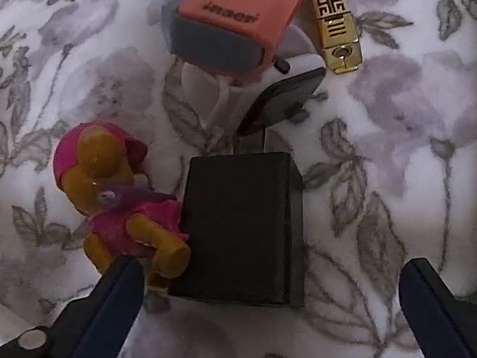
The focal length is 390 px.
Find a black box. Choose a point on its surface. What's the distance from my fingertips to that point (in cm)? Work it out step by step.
Where the fingertips would meet: pixel (271, 261), depth ≈ 12.9 cm
Black box: pixel (241, 223), depth ≈ 12.2 cm
Forward = object depth − fingertip depth = 12.2 − 12.9 = -0.7 cm
Right of the fingertips ≈ -0.9 cm
Down from the fingertips ≈ -1.5 cm
Total distance = √(forward² + right² + down²) = √((-0.7)² + (-0.9)² + (-1.5)²) = 1.9 cm
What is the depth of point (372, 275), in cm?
13.4
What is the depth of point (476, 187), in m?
0.14
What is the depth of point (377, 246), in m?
0.14
